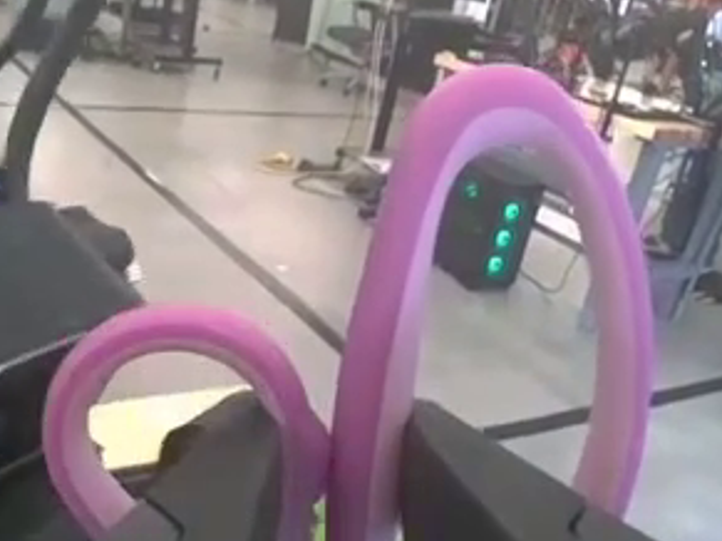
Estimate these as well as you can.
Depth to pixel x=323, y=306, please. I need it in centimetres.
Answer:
298.0 centimetres
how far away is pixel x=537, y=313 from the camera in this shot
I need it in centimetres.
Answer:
344.8 centimetres
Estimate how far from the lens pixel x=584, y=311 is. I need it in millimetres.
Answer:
3535 millimetres
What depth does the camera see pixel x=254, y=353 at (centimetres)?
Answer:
9.9 centimetres
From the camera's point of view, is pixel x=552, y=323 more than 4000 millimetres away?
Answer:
No
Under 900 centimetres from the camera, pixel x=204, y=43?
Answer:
Yes
